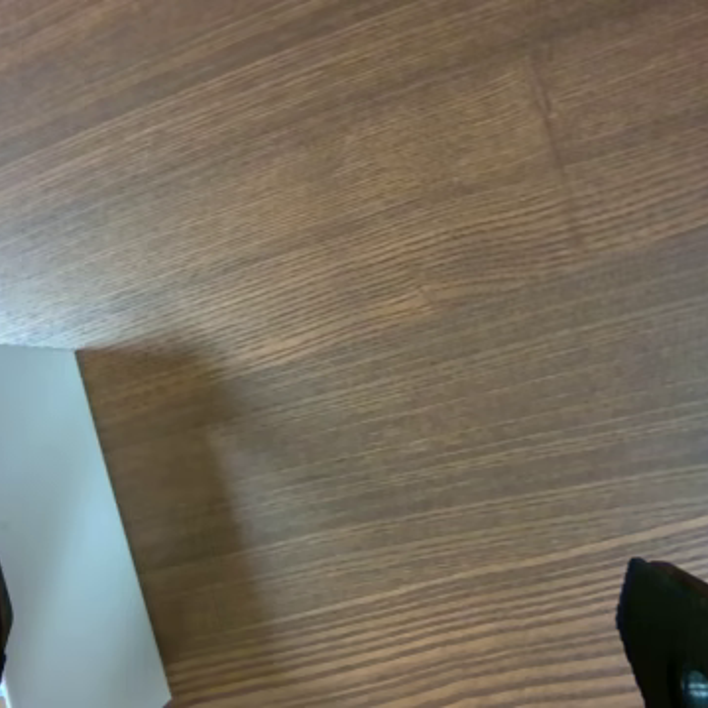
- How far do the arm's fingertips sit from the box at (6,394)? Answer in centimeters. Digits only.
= 22.8
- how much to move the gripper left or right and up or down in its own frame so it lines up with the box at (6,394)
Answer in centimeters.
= 14.1 left, 5.9 down
